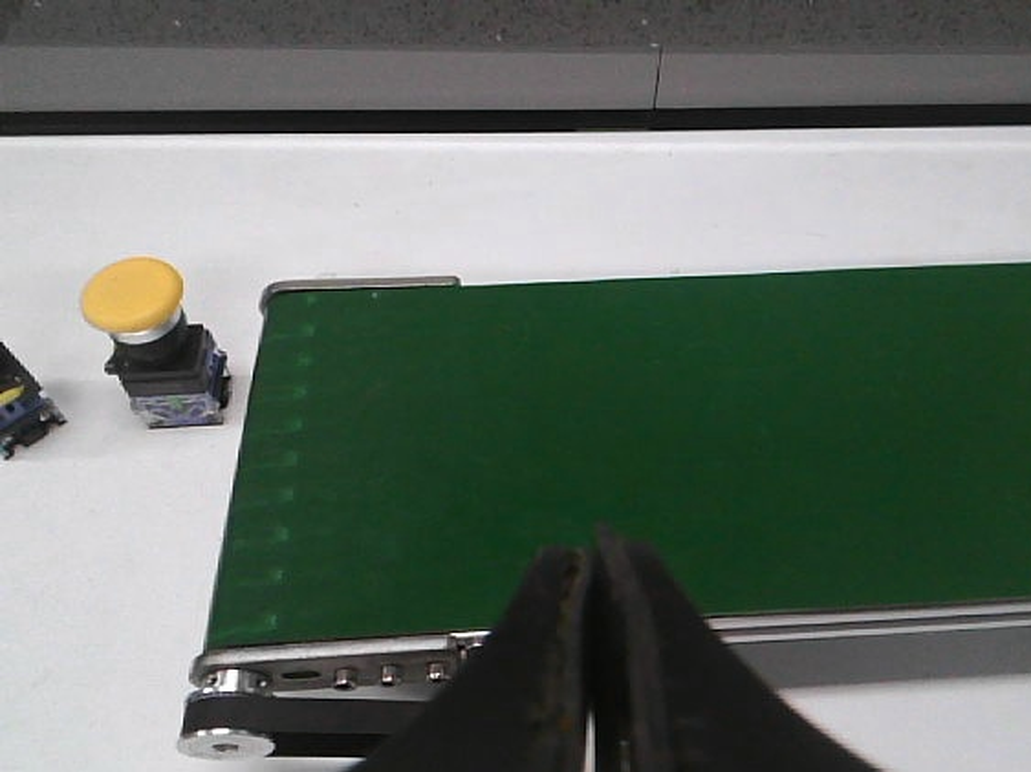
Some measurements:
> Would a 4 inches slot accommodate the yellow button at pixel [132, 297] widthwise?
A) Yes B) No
A
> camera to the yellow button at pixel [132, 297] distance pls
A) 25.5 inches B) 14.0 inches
B
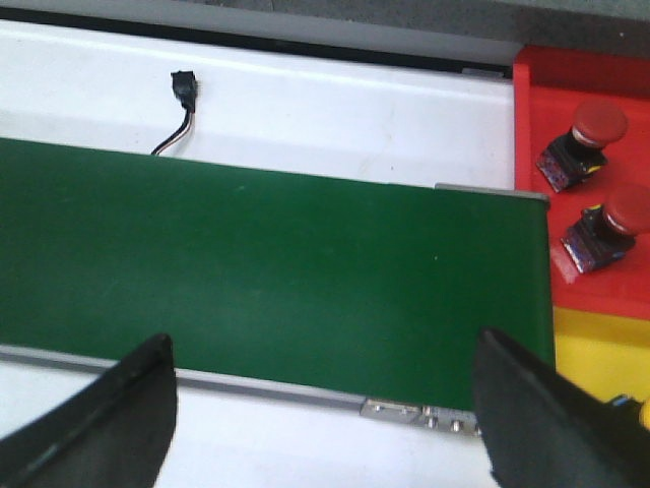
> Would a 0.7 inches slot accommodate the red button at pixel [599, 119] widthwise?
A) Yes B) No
B
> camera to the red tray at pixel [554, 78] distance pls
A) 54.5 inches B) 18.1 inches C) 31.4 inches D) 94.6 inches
B
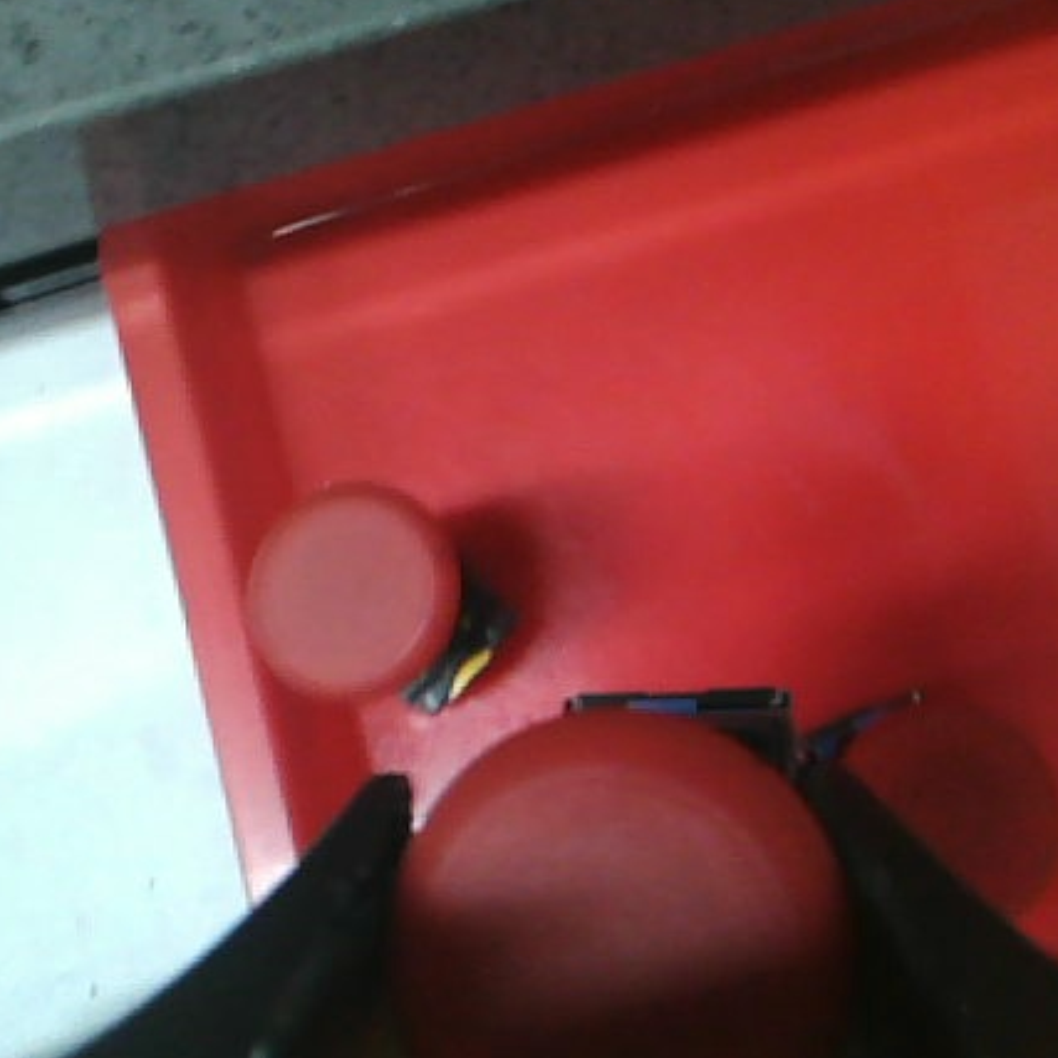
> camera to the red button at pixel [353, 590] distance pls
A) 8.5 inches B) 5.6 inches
A
